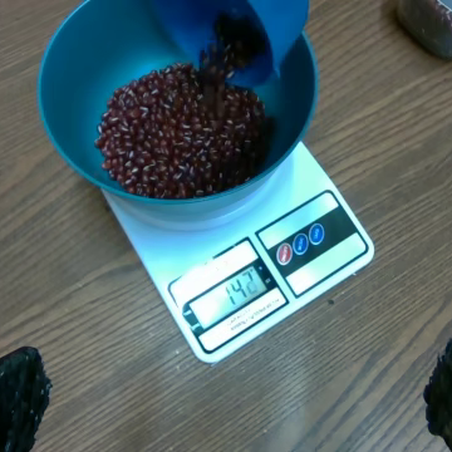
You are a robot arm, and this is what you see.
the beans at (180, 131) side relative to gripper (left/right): left
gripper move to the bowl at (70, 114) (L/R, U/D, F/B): left: 0.114 meters; up: 0.022 meters; forward: 0.198 meters
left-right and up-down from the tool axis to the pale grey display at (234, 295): left: 0.009 meters; down: 0.098 meters
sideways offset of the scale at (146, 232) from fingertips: left: 0.073 meters
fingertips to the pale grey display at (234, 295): 0.193 meters
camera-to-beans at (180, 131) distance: 0.279 meters
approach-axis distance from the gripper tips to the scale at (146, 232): 0.194 meters
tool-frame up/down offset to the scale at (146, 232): down: 0.062 meters
